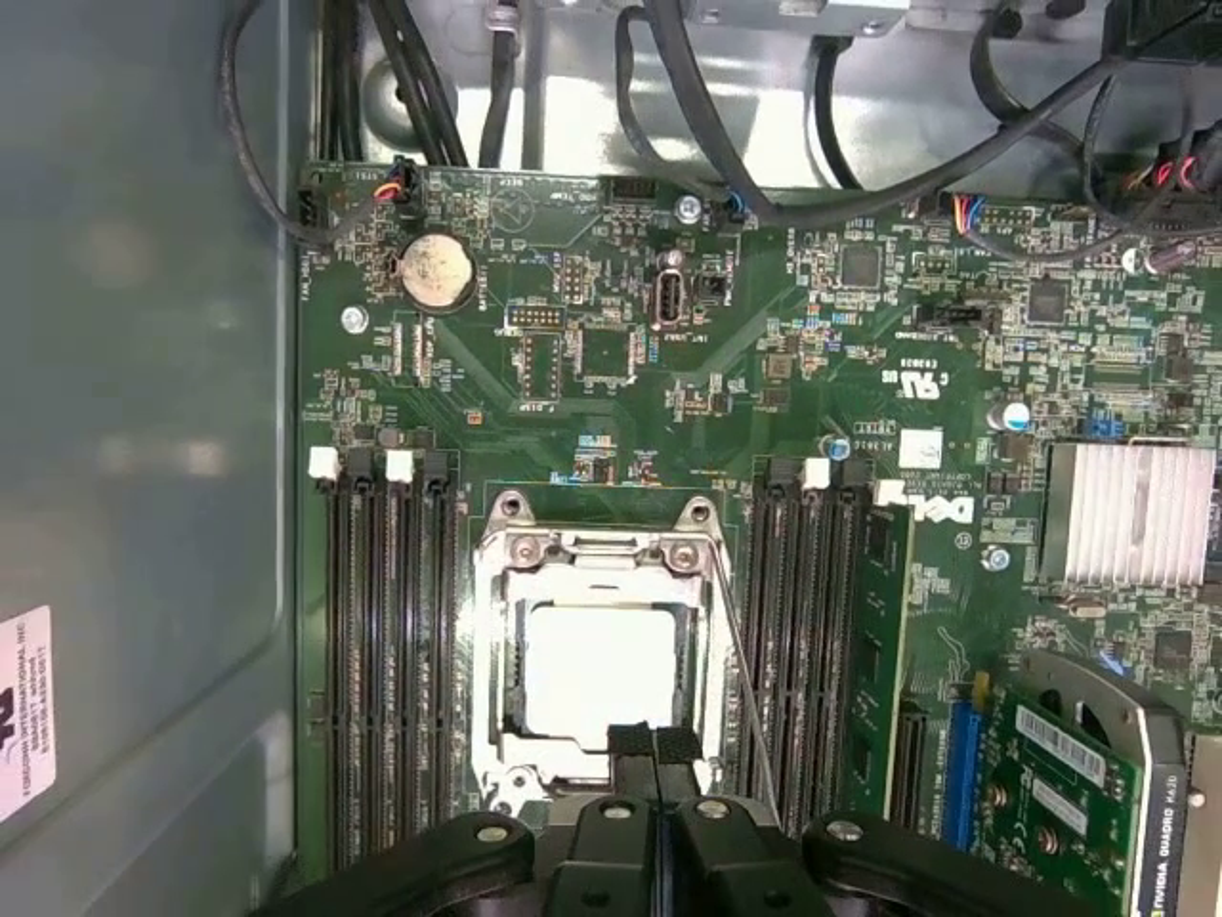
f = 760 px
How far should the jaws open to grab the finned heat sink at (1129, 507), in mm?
48 mm
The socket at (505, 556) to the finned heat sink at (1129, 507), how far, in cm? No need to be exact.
19 cm
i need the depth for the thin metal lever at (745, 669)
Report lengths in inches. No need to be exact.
9 in
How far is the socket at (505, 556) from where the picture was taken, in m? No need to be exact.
0.22 m
